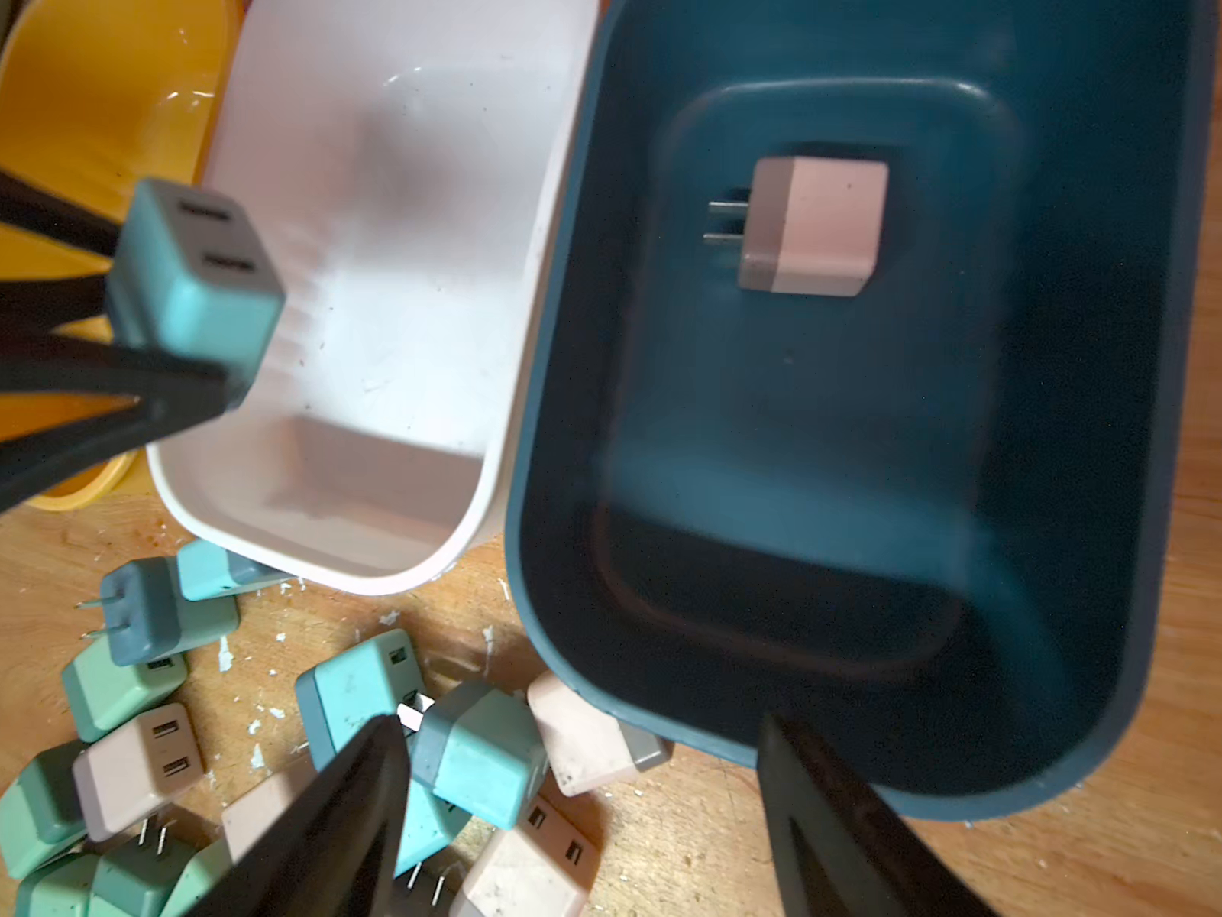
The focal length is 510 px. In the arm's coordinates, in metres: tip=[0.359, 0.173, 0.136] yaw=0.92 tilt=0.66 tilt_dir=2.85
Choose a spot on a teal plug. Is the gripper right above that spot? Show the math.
Teal plug: pixel (193, 284)
Going straight down, the gripper lands at: (661, 630)
Gap right in the picture ≈ -0.094 m
Gap up in the picture ≈ 0.088 m
Picture right, in the arm's axes = (cos(yaw), sin(yaw)) = (cos(0.92), sin(0.92)) = (0.606, 0.796)
Picture up, in the arm's axes = (-sin(yaw), cos(yaw)) = (-0.796, 0.606)
Move = gap right × picture right + gap up × picture up = -0.094 × (0.606, 0.796) + 0.088 × (-0.796, 0.606) = (-0.127, -0.021) m
Goal = tip + move = (0.359, 0.173) + (-0.127, -0.021) = (0.232, 0.152) m
Length of the move = √((-0.127)² + (-0.021)²) = 0.129 m
Lined up (within 0.02 m)? 0.129 ≥ 0.02, so no
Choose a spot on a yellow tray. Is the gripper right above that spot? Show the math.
Yellow tray: pixel (111, 74)
Going straight down, the gripper lands at: (661, 630)
Gap right in the picture ≈ -0.314 m
Gap up in the picture ≈ 0.281 m
Picture right, in the arm's axes = (cos(yaw), sin(yaw)) = (cos(0.92), sin(0.92)) = (0.606, 0.796)
Picture up, in the arm's axes = (-sin(yaw), cos(yaw)) = (-0.796, 0.606)
Move = gap right × picture right + gap up × picture up = -0.314 × (0.606, 0.796) + 0.281 × (-0.796, 0.606) = (-0.414, -0.080) m
Goal = tip + move = (0.359, 0.173) + (-0.414, -0.080) = (-0.055, 0.093) m
Length of the move = √((-0.414)² + (-0.080)²) = 0.422 m
Lined up (within 0.02 m)? 0.422 ≥ 0.02, so no
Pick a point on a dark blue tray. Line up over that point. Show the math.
Dark blue tray: pixel (839, 504)
Going straight down, the gripper lands at: (661, 630)
Gap right in the picture ≈ 0.068 m
Gap up in the picture ≈ 0.046 m
Picture right, in the arm's axes = (cos(yaw), sin(yaw)) = (cos(0.92), sin(0.92)) = (0.606, 0.796)
Picture up, in the arm's axes = (-sin(yaw), cos(yaw)) = (-0.796, 0.606)
Move = gap right × picture right + gap up × picture up = 0.068 × (0.606, 0.796) + 0.046 × (-0.796, 0.606) = (0.005, 0.082) m
Goal = tip + move = (0.359, 0.173) + (0.005, 0.082) = (0.364, 0.255) m
Length of the move = √(0.005² + 0.082²) = 0.082 m
Lined up before moving (within 0.02 m)? 0.082 ≥ 0.02, so no
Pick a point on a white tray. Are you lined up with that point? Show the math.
White tray: pixel (392, 138)
Going straight down, the gripper lands at: (661, 630)
Gap right in the picture ≈ -0.140 m
Gap up in the picture ≈ 0.229 m
Picture right, in the arm's axes = (cos(yaw), sin(yaw)) = (cos(0.92), sin(0.92)) = (0.606, 0.796)
Picture up, in the arm's axes = (-sin(yaw), cos(yaw)) = (-0.796, 0.606)
Move = gap right × picture right + gap up × picture up = -0.140 × (0.606, 0.796) + 0.229 × (-0.796, 0.606) = (-0.267, 0.027) m
Goal = tip + move = (0.359, 0.173) + (-0.267, 0.027) = (0.092, 0.200) m
Length of the move = √((-0.267)² + 0.027²) = 0.268 m
Lined up (within 0.02 m)? 0.268 ≥ 0.02, so no
